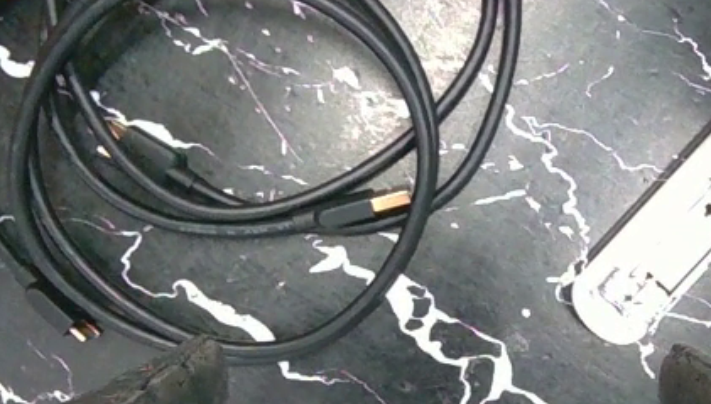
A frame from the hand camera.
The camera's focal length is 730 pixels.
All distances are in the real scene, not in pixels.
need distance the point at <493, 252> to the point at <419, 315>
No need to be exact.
I'd say 34 millimetres.
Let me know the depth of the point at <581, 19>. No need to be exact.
Roughly 246 millimetres.
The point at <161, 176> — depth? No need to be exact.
Around 257 millimetres.
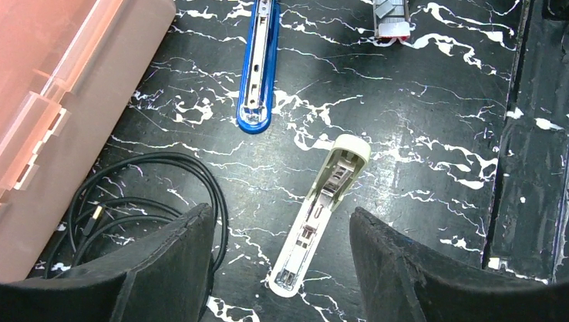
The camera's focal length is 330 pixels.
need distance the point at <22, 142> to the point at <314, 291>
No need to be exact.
I'd say 270 millimetres.
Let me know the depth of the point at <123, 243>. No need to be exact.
Roughly 332 millimetres.
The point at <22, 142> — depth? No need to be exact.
Around 231 millimetres.
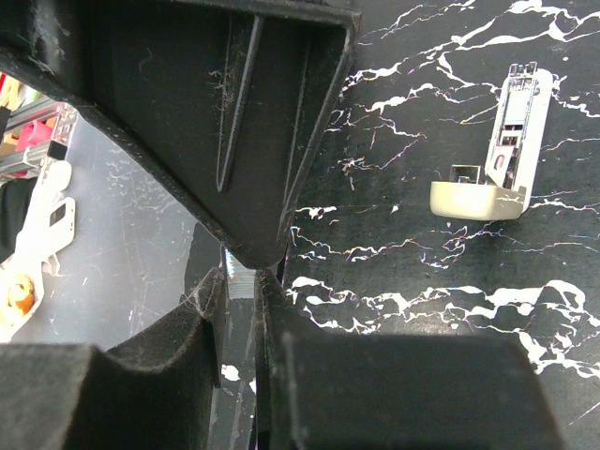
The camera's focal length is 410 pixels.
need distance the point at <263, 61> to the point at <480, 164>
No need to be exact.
I'd say 249 millimetres.
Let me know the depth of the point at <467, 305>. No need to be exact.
Roughly 284 millimetres.
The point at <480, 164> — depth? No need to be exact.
Around 307 millimetres.
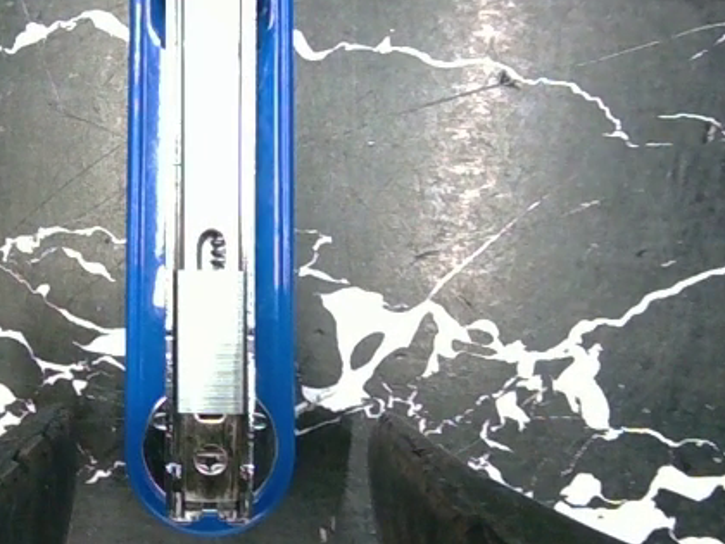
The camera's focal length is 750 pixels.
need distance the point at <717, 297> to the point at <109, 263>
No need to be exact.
I'd say 134 millimetres.
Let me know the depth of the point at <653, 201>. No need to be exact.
Roughly 177 millimetres.
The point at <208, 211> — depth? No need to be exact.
Around 133 millimetres.
